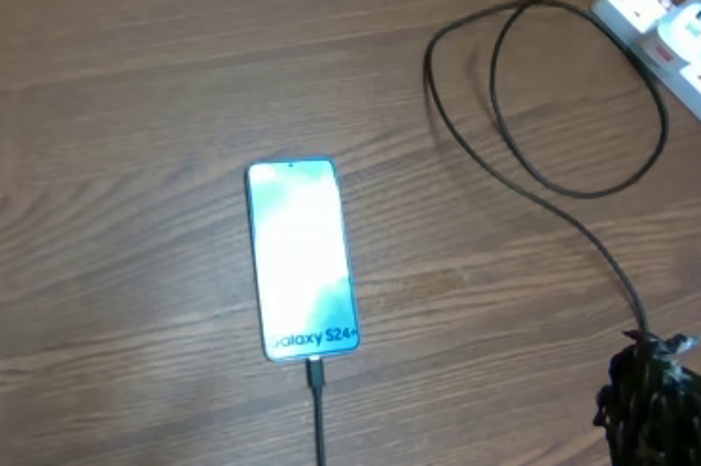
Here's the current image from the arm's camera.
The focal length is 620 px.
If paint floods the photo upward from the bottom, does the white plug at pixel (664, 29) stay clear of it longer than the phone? yes
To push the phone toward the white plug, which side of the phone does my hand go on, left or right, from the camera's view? left
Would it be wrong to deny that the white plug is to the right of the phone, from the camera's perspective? yes
